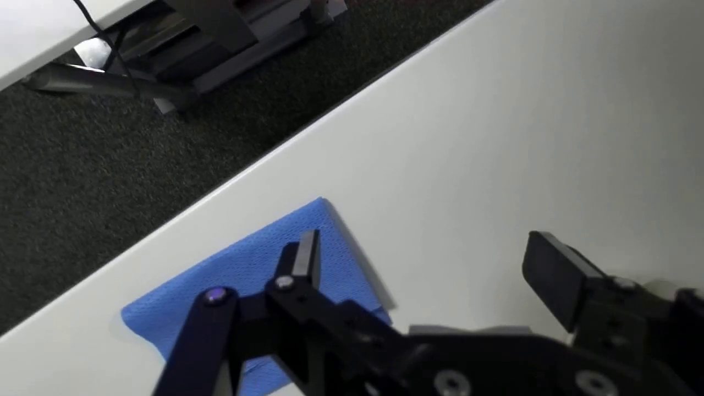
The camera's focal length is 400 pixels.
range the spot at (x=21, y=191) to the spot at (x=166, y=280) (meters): 1.19
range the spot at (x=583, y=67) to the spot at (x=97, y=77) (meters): 0.70
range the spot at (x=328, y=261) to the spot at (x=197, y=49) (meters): 0.89
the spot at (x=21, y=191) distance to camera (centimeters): 119
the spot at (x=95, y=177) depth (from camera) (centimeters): 120
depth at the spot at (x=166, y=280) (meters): 0.33
